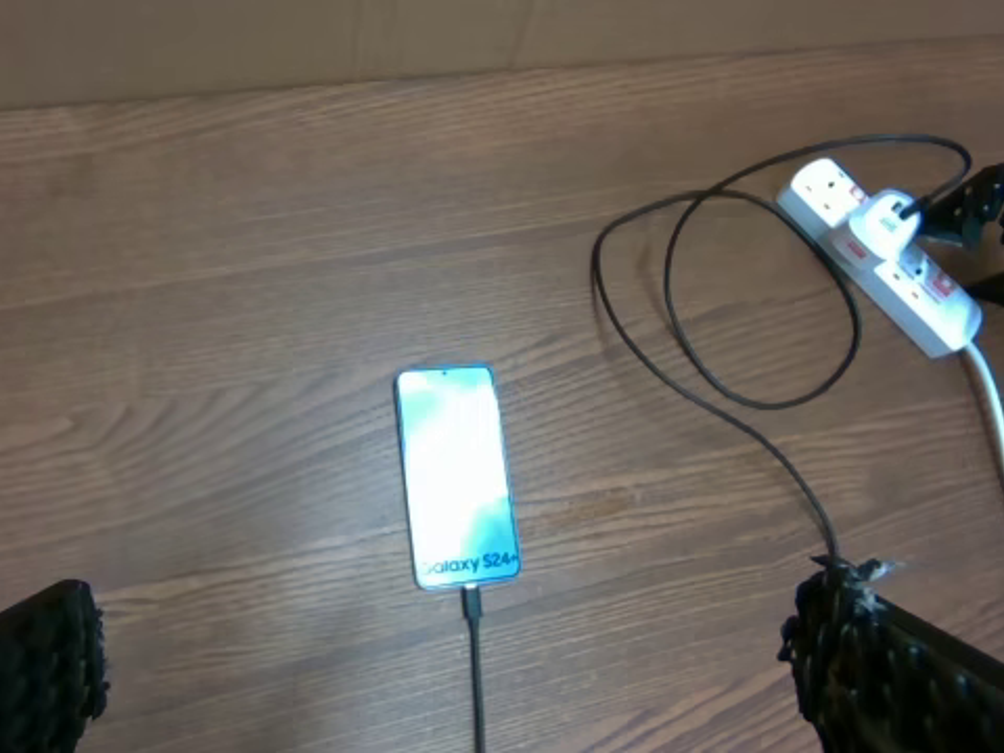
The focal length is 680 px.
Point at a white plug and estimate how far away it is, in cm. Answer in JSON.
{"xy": [860, 231], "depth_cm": 56.6}
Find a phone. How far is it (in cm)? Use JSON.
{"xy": [457, 480], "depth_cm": 49.3}
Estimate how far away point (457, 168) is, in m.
0.58
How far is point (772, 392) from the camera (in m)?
0.57
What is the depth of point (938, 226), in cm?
55.7
